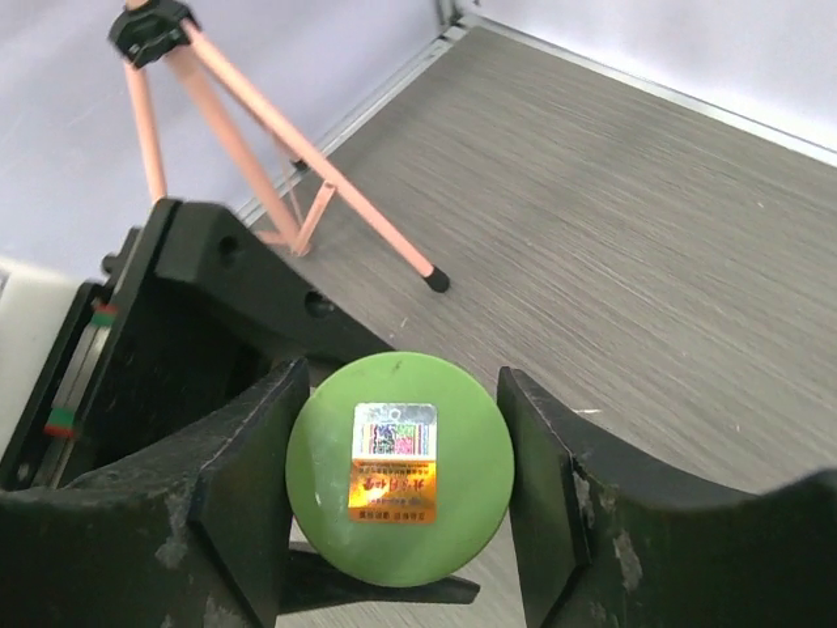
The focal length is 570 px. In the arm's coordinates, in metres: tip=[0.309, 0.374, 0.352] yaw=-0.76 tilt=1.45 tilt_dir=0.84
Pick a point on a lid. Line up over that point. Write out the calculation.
Lid: pixel (400, 433)
Where the gripper would land: (519, 568)
Offset right in the picture ≈ 0.006 m, ignoring height (the point only appears left of the landing spot because of the viewpoint)
Offset up in the picture ≈ -0.022 m, ignoring height (the point only appears above the landing spot because of the viewpoint)
Picture right, in the arm's axes = (cos(yaw), sin(yaw)) = (cos(-0.76), sin(-0.76)) = (0.725, -0.689)
Picture up, in the arm's axes = (-sin(yaw), cos(yaw)) = (0.689, 0.725)
Move = offset right × picture right + offset up × picture up = 0.006 × (0.725, -0.689) + (-0.022) × (0.689, 0.725) = (-0.011, -0.020) m
Goal = tip + move = (0.309, 0.374) + (-0.011, -0.020) = (0.298, 0.354) m
Length of the move = √((-0.011)² + (-0.020)²) = 0.023 m
Lined up already (within 0.02 m)? 0.023 ≥ 0.02, so no
